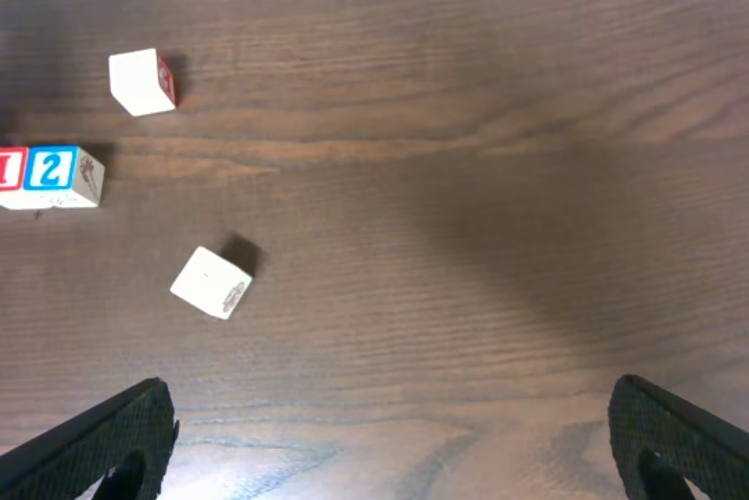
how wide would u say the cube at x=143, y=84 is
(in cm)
about 3.8 centimetres
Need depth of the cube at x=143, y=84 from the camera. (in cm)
about 29.0 centimetres
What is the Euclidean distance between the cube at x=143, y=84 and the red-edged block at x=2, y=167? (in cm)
about 9.7 centimetres
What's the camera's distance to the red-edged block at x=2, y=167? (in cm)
about 27.1 centimetres
